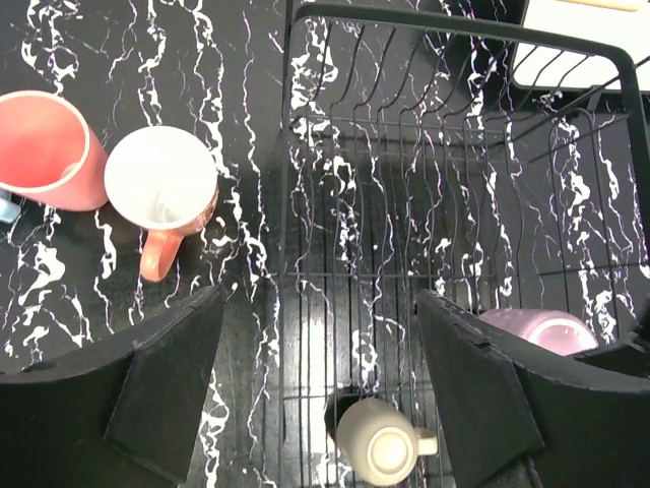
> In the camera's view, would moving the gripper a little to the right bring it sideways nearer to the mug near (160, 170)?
No.
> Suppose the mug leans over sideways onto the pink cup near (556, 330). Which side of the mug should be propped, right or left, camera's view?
Right.
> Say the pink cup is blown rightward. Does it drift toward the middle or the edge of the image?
The edge.
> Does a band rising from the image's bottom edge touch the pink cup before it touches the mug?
Yes.
